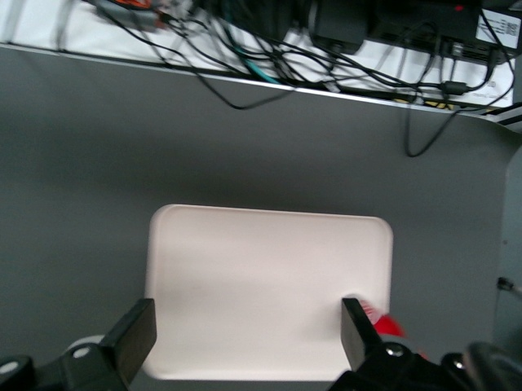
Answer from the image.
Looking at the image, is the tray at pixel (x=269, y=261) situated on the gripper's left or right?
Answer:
right
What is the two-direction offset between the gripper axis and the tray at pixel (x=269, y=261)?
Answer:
right by 0.015 meters, down by 0.089 meters
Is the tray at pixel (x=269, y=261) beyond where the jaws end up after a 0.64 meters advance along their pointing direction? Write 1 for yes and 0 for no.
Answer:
0
